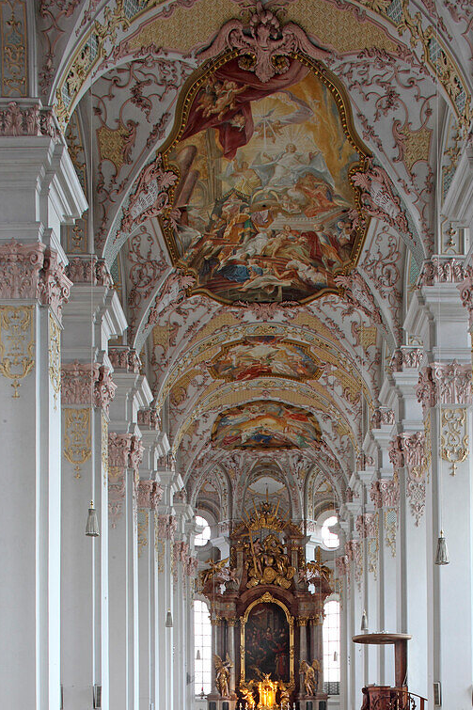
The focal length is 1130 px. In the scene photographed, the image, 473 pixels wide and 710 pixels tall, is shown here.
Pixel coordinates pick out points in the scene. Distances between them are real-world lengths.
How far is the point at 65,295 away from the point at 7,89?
2.47 m

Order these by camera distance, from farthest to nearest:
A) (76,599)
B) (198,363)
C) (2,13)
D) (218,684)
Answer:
(218,684) → (198,363) → (76,599) → (2,13)

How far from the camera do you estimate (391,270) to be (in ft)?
75.0

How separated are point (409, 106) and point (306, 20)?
2.52 metres

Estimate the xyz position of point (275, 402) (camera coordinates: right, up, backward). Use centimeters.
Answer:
(137, -163, -3916)

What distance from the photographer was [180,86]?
57.9 ft

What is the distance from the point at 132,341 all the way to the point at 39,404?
9.90m

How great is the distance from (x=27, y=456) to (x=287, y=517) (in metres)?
40.6

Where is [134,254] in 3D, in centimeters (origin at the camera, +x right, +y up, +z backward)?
(-205, 201, -2278)

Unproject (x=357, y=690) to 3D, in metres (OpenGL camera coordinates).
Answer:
(3.78, -10.47, -34.85)

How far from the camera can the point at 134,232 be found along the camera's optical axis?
2119cm

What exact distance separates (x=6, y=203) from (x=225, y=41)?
16.8ft

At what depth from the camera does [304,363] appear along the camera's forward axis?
3334 cm

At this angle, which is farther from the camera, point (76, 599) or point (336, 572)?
point (336, 572)

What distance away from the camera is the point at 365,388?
28.5 metres

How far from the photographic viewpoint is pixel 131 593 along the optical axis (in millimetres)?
21908

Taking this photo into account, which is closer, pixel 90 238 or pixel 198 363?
pixel 90 238

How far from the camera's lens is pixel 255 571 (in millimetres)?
50458

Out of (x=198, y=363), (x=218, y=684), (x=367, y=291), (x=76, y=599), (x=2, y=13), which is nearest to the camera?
(x=2, y=13)

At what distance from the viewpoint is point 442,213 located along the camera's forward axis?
17.6 metres

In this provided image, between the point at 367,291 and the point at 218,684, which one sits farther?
the point at 218,684

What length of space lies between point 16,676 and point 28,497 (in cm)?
191

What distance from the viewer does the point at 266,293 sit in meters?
26.7
